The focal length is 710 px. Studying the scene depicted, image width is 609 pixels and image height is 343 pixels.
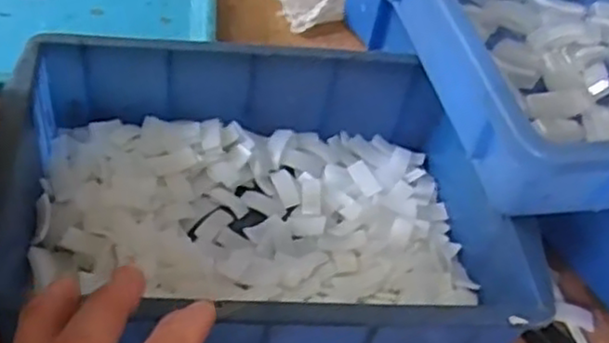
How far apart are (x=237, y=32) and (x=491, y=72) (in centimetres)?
28.6

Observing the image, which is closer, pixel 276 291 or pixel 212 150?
pixel 276 291

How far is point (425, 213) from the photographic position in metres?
0.48

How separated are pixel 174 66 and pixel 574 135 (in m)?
0.25

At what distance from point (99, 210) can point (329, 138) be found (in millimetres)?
182

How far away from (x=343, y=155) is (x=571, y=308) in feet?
0.58

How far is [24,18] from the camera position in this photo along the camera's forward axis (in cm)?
57.5

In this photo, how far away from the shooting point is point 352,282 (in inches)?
16.69

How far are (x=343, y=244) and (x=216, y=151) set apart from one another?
0.11 meters

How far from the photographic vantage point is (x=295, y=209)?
0.47 m

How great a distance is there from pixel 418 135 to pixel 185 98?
0.554 ft

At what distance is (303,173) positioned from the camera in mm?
485

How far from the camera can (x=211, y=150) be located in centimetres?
47.6

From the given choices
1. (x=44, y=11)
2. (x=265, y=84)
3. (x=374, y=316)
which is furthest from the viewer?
(x=44, y=11)

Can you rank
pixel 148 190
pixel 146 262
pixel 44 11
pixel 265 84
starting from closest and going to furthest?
pixel 146 262, pixel 148 190, pixel 265 84, pixel 44 11

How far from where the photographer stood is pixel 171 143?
0.47 metres

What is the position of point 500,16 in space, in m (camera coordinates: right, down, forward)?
(0.133, -0.105, 0.511)

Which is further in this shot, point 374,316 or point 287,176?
point 287,176

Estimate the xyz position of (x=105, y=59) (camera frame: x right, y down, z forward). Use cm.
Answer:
(-12.8, -7.2, 45.0)

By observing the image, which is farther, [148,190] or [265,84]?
[265,84]

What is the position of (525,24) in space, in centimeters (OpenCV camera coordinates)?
(14.8, -9.9, 50.6)

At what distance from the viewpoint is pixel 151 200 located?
0.43 meters

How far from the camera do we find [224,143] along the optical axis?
1.583 ft
